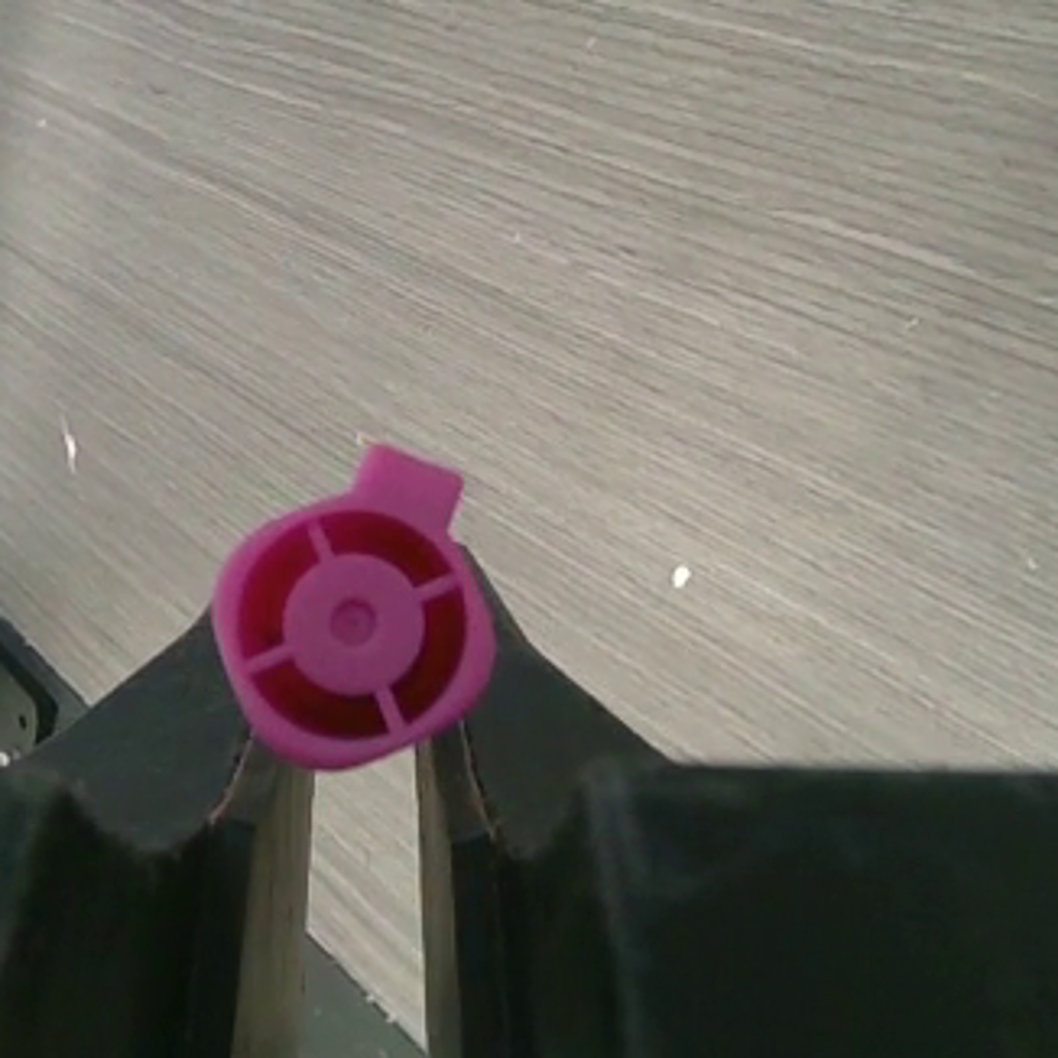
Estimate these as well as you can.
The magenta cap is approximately 0.7 inches in width.
